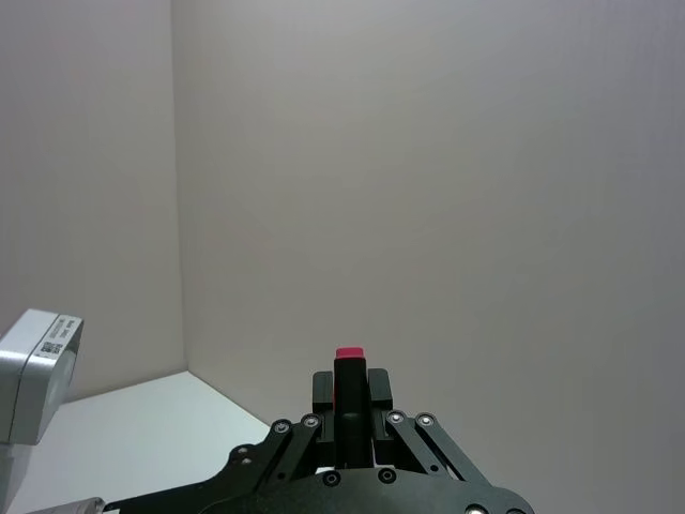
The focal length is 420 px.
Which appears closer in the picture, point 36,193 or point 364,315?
point 364,315

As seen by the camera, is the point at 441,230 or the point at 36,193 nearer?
the point at 441,230

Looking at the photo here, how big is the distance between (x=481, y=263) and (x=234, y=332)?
1.591 ft

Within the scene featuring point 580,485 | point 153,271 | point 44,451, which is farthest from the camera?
point 153,271

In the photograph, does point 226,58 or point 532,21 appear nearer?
point 532,21

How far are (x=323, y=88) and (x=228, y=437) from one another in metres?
0.51

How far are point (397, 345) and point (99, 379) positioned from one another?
621 mm

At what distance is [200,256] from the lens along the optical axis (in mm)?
788

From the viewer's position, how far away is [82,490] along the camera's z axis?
0.52 meters

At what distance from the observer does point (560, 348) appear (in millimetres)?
324

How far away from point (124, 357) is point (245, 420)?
300 millimetres

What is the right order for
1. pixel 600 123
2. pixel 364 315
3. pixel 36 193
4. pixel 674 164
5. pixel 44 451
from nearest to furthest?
pixel 674 164 < pixel 600 123 < pixel 364 315 < pixel 44 451 < pixel 36 193

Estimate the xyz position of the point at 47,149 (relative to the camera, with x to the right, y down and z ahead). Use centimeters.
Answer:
(-47.0, -17.3, 67.0)

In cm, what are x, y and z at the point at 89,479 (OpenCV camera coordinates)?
(-32.5, 28.8, 54.1)

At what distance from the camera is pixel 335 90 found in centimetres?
47.8

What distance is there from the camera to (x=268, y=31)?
56.5 cm

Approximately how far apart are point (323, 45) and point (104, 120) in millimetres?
454

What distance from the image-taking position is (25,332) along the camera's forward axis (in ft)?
0.54

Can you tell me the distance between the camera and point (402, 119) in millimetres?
410

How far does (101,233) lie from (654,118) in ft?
2.59

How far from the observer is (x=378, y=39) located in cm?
41.8

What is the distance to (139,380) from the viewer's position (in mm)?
830

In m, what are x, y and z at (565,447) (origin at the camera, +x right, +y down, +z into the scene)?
(0.178, 0.150, 0.330)
